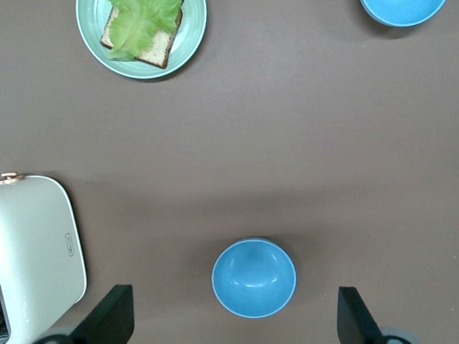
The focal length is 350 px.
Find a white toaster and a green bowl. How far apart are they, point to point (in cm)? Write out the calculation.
White toaster: pixel (26, 257), depth ~ 45.4 cm
Green bowl: pixel (93, 7), depth ~ 53.8 cm
Offset across the image ~ 37.1 cm
Depth offset = 53.8 - 45.4 = 8.4 cm
Distance = sqrt(offset across the image**2 + depth offset**2) = sqrt(37.1**2 + 8.4**2) = 38.0 cm
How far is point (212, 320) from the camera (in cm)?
62.0
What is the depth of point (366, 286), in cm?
61.0
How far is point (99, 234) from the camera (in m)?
0.599
